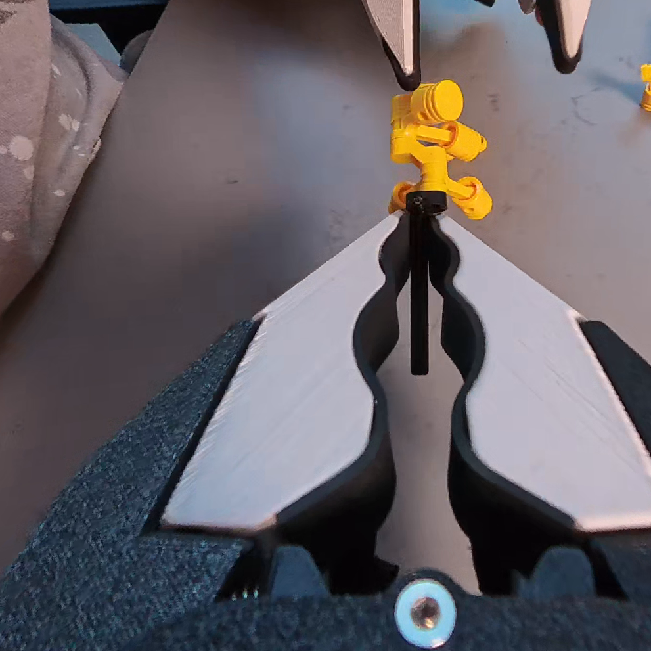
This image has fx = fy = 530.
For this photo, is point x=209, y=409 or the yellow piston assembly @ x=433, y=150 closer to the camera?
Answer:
point x=209, y=409
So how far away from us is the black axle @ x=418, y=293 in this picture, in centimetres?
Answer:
about 14.2 centimetres
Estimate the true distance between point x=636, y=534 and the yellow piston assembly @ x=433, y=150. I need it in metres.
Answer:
about 0.108 metres
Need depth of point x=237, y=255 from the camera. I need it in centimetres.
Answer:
about 24.9 centimetres
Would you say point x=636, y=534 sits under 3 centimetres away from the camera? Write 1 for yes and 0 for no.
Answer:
0
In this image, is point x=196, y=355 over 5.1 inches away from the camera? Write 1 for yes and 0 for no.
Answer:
1
